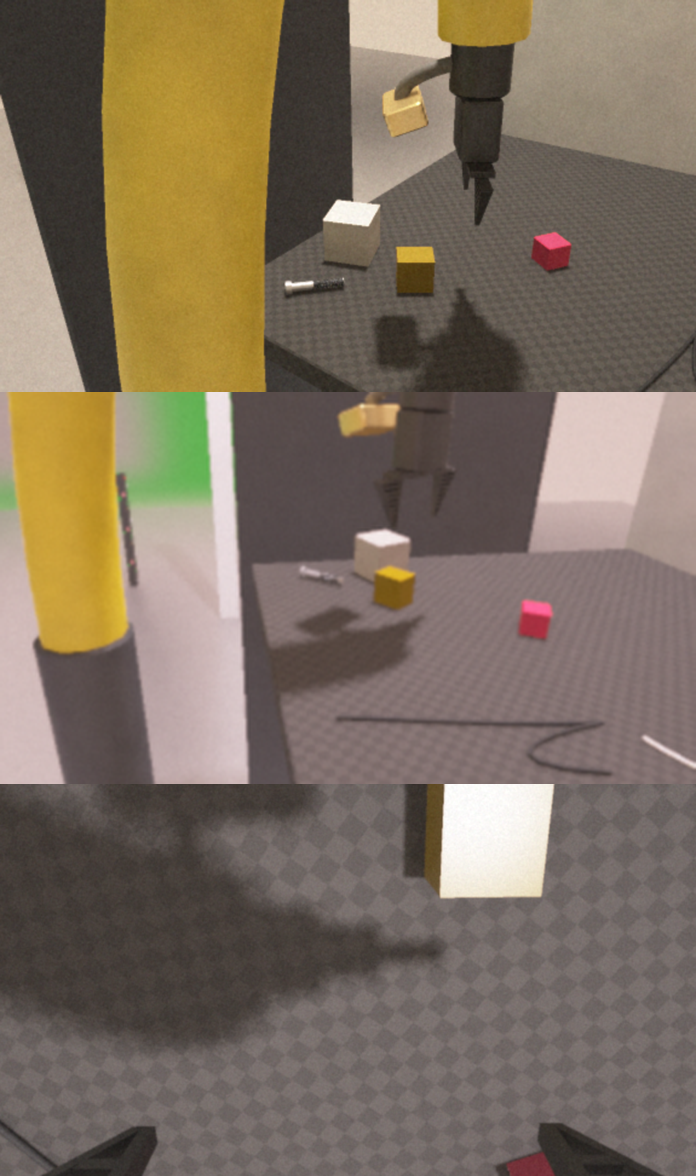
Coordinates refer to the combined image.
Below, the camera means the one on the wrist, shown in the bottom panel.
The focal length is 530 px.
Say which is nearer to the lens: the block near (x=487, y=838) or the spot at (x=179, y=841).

That's the block near (x=487, y=838).

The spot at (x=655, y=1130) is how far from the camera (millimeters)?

About 247 millimeters.

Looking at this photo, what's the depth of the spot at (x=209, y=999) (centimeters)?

Depth: 22.6 centimeters.

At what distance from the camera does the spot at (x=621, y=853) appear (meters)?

0.204 meters, roughly.

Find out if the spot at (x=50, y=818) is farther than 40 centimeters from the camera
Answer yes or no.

No

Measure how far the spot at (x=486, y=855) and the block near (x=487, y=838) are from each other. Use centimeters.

Somewhere around 0.5 centimeters.

